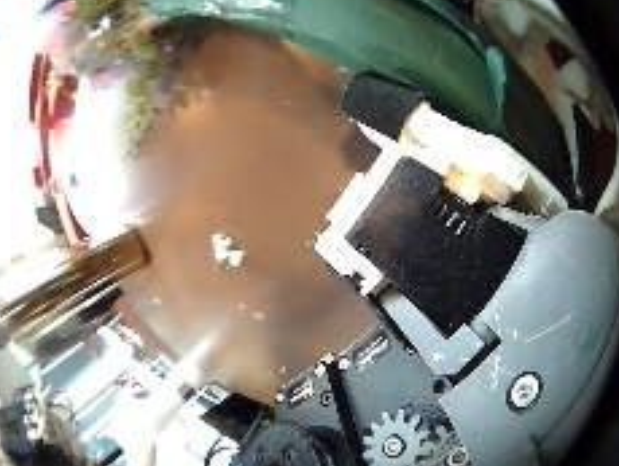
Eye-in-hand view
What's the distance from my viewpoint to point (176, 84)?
Depth: 16.2 centimeters.

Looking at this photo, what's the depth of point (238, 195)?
I'd say 19.6 centimeters.

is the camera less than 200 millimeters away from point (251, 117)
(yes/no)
yes

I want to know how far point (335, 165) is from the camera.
16.1 centimeters.

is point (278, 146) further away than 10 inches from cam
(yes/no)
no

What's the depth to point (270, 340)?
About 27.0 centimeters from the camera.

